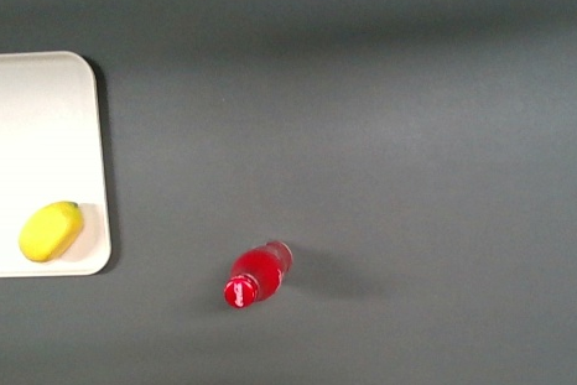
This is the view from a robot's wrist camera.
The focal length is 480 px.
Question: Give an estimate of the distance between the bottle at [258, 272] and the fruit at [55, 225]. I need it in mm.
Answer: 274 millimetres.

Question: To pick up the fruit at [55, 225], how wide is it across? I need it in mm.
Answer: 53 millimetres.

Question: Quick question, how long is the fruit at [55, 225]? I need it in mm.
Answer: 83 millimetres.

